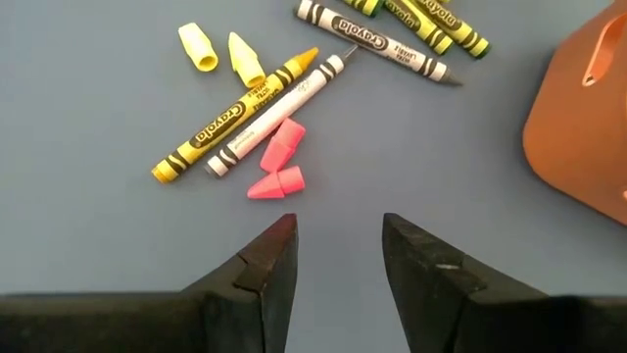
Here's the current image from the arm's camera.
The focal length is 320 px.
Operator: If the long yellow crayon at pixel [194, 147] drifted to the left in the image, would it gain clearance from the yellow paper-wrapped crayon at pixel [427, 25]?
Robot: Yes.
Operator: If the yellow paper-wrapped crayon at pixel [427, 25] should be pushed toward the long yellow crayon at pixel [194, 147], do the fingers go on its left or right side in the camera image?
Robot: Right.
